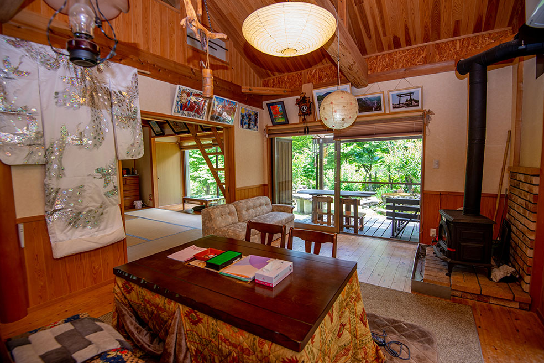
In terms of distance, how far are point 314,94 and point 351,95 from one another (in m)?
2.03

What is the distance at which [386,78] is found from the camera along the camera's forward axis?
4.19 metres

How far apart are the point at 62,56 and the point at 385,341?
12.8 ft

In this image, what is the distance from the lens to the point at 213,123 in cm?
436

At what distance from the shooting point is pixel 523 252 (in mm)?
2512

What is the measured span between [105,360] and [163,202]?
25.2 feet

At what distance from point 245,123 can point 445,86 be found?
3381mm

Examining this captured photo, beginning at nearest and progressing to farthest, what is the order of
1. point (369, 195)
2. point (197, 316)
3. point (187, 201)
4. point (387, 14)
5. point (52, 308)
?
point (197, 316)
point (52, 308)
point (387, 14)
point (369, 195)
point (187, 201)

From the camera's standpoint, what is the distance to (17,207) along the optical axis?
7.76ft

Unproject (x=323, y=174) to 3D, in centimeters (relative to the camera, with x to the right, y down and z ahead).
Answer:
(104, -15, 512)

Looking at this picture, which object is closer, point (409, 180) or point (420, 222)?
point (420, 222)

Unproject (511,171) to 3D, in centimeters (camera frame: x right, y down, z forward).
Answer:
(299, -12, 315)

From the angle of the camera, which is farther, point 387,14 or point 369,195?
point 369,195

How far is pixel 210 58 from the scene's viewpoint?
4134mm

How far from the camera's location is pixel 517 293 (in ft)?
7.97

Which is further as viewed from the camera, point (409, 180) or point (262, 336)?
point (409, 180)

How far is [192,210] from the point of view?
25.4 ft

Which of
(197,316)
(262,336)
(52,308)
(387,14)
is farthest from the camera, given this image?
(387,14)

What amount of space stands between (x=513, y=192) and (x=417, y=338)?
2.27 m

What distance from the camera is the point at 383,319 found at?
231 centimetres

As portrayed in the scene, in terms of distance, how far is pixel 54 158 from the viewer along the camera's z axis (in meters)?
2.48

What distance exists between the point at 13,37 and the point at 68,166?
3.93 ft

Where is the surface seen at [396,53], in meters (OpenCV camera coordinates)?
(2.02, -2.07, 4.11)
